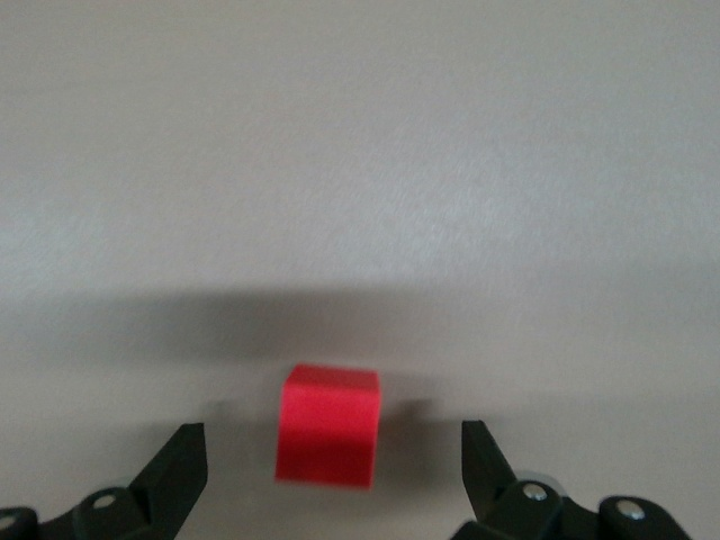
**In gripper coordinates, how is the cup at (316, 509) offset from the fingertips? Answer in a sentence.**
This photo doesn't show any cup.

**What's the left-right, up-down, front-back correction to get the jaws on the red cube at (329, 425)? Reply in plain English.**
0.0 inches to the left, 0.3 inches up and 0.4 inches back in the gripper frame.

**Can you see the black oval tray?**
No

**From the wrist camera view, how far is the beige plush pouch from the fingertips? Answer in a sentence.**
I can't find the beige plush pouch in this picture.

